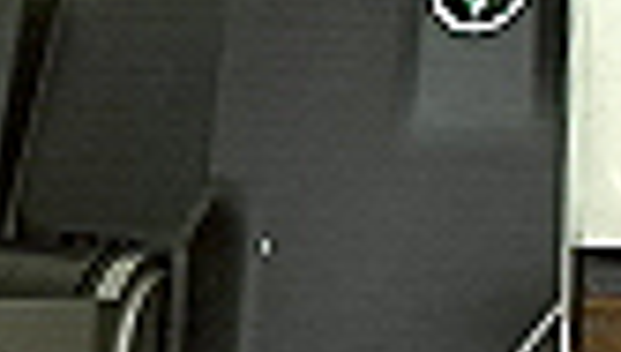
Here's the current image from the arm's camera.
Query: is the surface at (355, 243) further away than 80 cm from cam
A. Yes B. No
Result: B
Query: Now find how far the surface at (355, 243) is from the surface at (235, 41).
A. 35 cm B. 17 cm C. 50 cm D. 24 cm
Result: B
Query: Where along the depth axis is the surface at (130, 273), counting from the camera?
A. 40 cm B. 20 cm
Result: A
